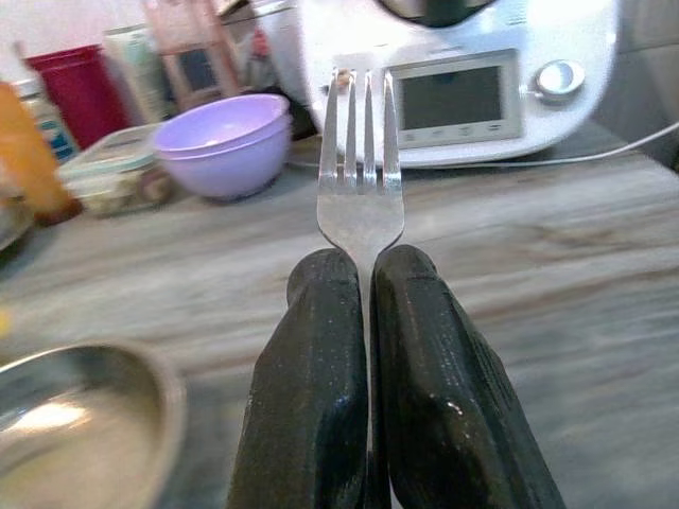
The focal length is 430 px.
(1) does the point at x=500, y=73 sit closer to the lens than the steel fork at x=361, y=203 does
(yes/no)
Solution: no
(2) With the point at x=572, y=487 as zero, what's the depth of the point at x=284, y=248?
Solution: ~0.195 m
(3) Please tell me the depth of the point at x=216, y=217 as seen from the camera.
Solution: ~0.437 m
